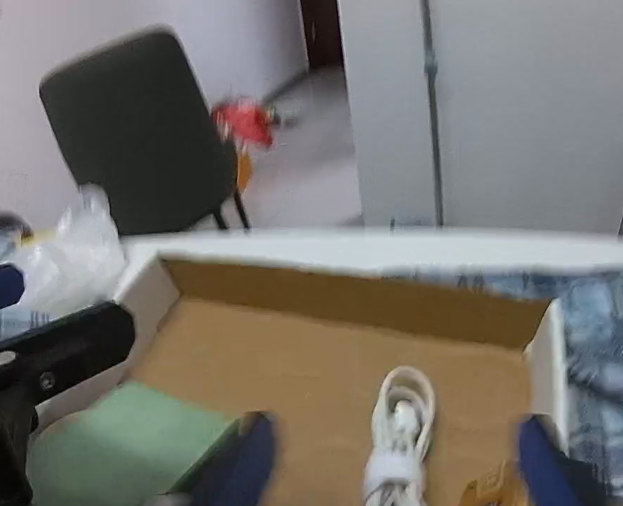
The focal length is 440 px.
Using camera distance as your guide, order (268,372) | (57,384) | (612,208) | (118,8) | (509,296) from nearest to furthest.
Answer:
(57,384), (509,296), (268,372), (612,208), (118,8)

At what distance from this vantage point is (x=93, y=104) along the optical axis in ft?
2.713

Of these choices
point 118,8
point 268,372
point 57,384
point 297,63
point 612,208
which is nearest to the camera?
point 57,384

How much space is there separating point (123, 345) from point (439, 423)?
0.143 m

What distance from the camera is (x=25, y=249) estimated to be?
0.313m

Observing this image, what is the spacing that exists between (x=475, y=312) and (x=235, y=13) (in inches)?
122.17

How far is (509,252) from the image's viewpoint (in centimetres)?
28.6

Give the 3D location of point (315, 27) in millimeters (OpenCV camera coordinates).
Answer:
(-50, -2080, 3637)

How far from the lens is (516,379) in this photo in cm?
19.3

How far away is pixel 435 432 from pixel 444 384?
0.090 feet

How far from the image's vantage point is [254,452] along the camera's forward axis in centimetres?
9.7

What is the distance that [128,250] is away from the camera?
0.387m

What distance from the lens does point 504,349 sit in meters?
0.207

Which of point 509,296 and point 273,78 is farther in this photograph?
point 273,78

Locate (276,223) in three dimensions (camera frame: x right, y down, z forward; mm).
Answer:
(-153, -128, 1865)

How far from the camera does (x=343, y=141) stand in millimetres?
2427

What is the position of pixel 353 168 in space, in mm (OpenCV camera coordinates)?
(198, -422, 2129)

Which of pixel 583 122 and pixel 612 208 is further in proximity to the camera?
pixel 612 208

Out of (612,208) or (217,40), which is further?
(217,40)

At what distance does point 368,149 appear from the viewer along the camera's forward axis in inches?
51.99

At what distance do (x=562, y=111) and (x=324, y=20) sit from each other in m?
3.130

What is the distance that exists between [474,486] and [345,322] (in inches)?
4.72

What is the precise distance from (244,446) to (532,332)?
0.530 ft
